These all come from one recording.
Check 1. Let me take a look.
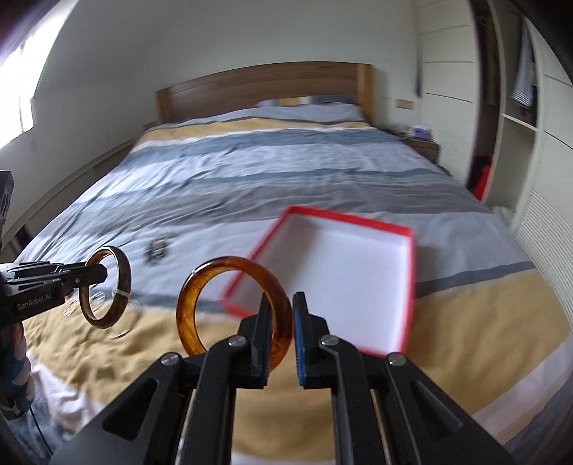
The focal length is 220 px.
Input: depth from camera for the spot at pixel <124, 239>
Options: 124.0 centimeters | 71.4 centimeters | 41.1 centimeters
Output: 41.1 centimeters
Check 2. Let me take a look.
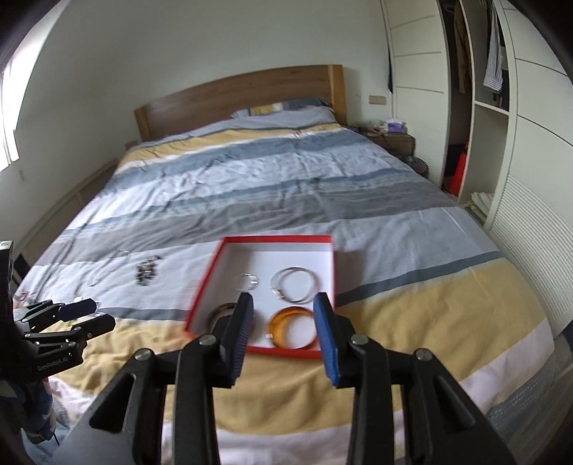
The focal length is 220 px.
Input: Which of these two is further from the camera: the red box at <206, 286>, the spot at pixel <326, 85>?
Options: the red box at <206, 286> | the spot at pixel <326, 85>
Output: the spot at pixel <326, 85>
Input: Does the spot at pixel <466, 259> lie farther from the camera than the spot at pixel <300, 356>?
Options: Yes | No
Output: Yes
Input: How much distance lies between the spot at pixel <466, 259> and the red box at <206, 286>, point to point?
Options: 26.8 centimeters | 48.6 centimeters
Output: 48.6 centimeters
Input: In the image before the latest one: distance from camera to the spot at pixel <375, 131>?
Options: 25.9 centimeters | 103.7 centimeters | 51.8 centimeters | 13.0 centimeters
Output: 103.7 centimeters
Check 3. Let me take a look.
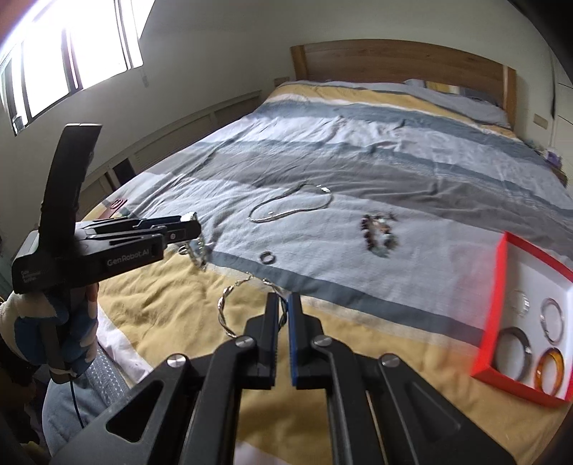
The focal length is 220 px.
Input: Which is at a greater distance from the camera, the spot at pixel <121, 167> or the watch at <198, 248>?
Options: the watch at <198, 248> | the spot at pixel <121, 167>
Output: the spot at pixel <121, 167>
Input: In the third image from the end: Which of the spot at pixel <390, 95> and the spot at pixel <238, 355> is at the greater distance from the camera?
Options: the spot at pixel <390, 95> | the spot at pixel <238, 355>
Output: the spot at pixel <390, 95>
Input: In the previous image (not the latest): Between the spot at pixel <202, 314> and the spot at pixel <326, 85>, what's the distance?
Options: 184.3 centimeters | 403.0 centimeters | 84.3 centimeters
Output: 184.3 centimeters
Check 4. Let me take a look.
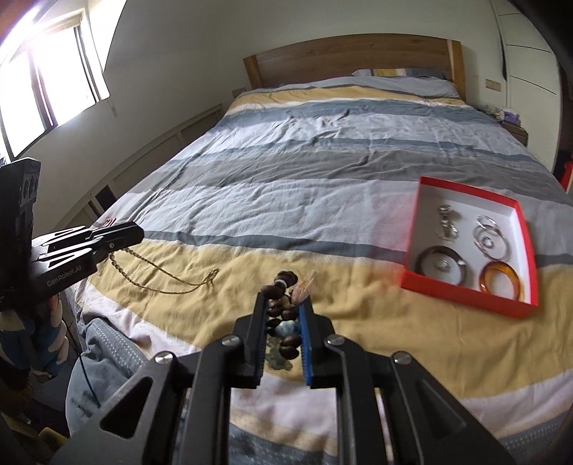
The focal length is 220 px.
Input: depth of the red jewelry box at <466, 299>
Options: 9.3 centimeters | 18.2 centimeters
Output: 18.2 centimeters
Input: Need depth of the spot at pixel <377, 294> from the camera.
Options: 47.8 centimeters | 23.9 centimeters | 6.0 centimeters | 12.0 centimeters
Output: 23.9 centimeters
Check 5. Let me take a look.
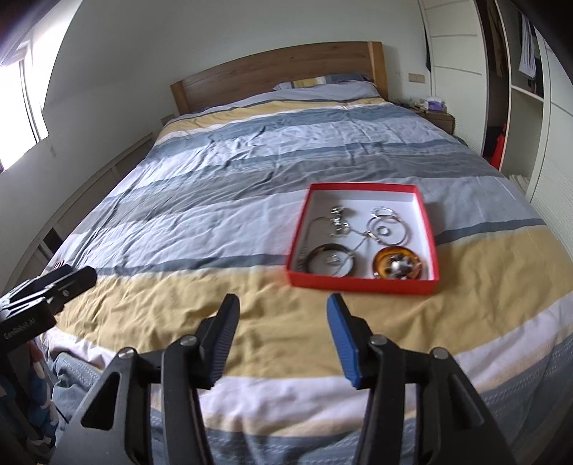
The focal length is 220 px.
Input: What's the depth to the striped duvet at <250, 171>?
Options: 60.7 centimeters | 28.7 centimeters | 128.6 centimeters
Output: 60.7 centimeters
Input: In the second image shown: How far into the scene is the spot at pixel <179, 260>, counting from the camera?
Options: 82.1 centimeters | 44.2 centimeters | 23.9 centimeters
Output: 44.2 centimeters
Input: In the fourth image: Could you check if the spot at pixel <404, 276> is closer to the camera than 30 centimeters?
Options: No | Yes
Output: Yes
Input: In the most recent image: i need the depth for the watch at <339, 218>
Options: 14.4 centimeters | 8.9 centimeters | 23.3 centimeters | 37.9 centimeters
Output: 37.9 centimeters
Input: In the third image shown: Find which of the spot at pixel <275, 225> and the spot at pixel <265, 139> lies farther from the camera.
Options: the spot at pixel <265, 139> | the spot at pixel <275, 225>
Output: the spot at pixel <265, 139>
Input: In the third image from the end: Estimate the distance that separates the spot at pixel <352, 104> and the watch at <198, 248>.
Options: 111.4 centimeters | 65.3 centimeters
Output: 111.4 centimeters
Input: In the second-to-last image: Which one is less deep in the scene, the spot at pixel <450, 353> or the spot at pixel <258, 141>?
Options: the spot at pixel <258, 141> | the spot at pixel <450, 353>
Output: the spot at pixel <450, 353>
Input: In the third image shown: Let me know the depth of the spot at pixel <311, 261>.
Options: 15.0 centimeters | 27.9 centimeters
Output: 27.9 centimeters
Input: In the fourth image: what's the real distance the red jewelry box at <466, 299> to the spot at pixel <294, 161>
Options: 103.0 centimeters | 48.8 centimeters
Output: 48.8 centimeters
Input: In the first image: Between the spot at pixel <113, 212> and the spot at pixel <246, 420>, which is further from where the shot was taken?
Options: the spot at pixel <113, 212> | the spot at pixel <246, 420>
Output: the spot at pixel <113, 212>
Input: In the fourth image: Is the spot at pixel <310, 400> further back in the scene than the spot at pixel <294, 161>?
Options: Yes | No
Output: No
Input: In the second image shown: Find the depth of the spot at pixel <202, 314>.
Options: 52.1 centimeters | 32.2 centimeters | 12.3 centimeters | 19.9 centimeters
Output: 32.2 centimeters
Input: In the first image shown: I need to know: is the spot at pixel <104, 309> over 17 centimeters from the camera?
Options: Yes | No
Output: Yes
